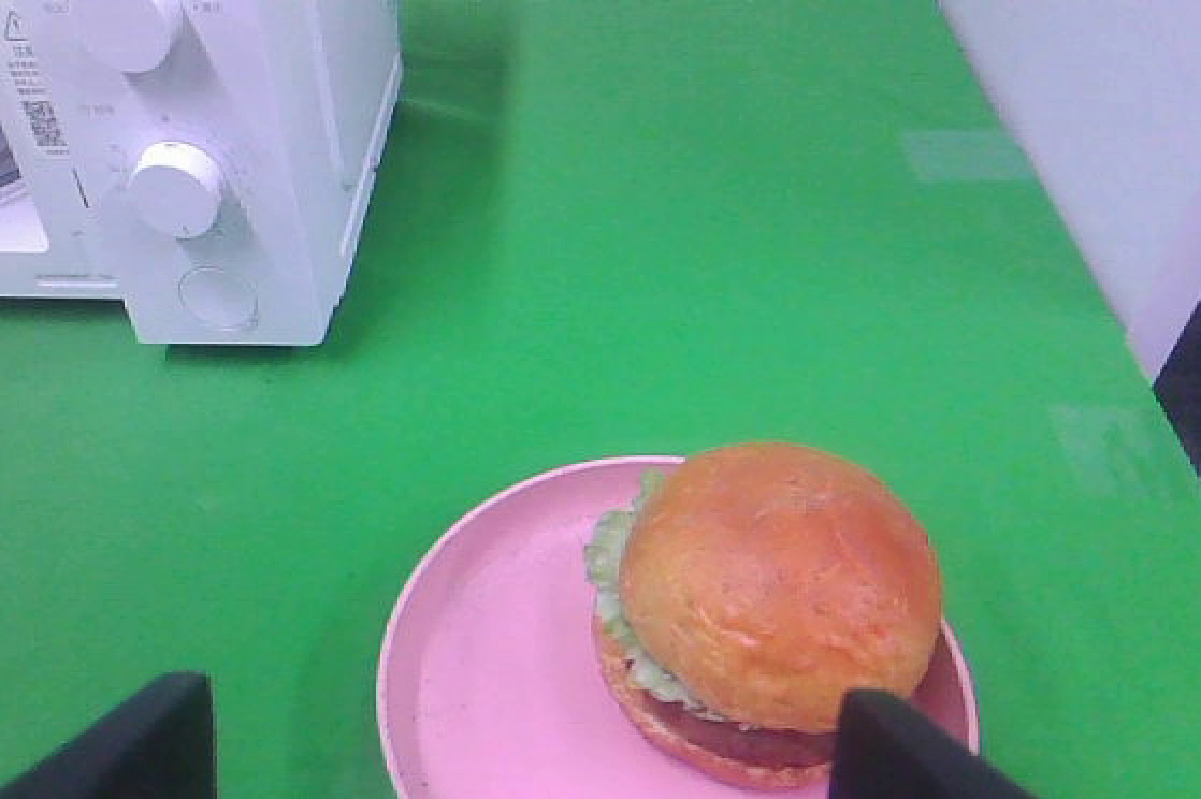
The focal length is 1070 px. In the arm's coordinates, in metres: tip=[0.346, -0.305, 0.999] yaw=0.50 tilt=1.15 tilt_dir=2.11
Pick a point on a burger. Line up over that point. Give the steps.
Burger: at (774, 608)
Spot straight below the gripper: below the picture
Gap right in the picture ≈ 0.063 m
Gap up in the picture ≈ 0.133 m
Picture right, in the arm's axes = (cos(yaw), sin(yaw)) = (cos(0.50), sin(0.50)) = (0.878, 0.479)
Picture up, in the arm's axes = (-sin(yaw), cos(yaw)) = (-0.479, 0.878)
Move = gap right * picture right + gap up * picture up = 0.063 * (0.878, 0.479) + 0.133 * (-0.479, 0.878) = (-0.008, 0.147) m
New position = tip + move = (0.346, -0.305) + (-0.008, 0.147) = (0.338, -0.158) m
Length of the move = sqrt((-0.008)^2 + 0.147^2) = 0.147 m
Already lined up (within 0.02 m)? 0.147 >= 0.02, so no
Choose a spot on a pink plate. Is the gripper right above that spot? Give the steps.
Pink plate: at (490, 731)
Spot straight below the gripper: below the picture
Gap right in the picture ≈ -0.027 m
Gap up in the picture ≈ 0.144 m
Picture right, in the arm's axes = (cos(yaw), sin(yaw)) = (cos(0.50), sin(0.50)) = (0.878, 0.479)
Picture up, in the arm's axes = (-sin(yaw), cos(yaw)) = (-0.479, 0.878)
Move = gap right * picture right + gap up * picture up = -0.027 * (0.878, 0.479) + 0.144 * (-0.479, 0.878) = (-0.093, 0.113) m
New position = tip + move = (0.346, -0.305) + (-0.093, 0.113) = (0.253, -0.192) m
Length of the move = sqrt((-0.093)^2 + 0.113^2) = 0.146 m
Lined up (within 0.02 m)? 0.146 >= 0.02, so no
